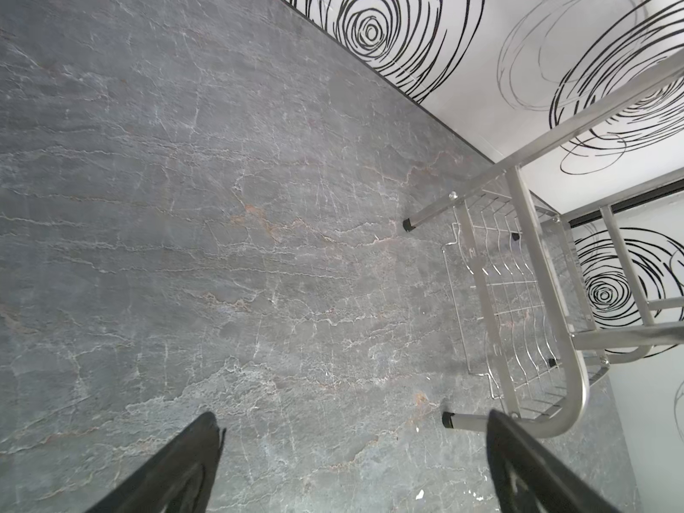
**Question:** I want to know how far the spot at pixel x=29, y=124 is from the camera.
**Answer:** Around 20.2 centimetres

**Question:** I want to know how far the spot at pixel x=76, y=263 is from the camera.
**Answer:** Around 19.4 centimetres

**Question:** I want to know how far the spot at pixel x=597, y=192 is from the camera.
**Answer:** Around 71.8 centimetres

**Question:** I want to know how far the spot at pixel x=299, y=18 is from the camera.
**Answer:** Around 38.7 centimetres

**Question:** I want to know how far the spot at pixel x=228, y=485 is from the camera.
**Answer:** Around 20.2 centimetres

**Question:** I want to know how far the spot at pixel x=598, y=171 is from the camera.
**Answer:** Around 65.6 centimetres

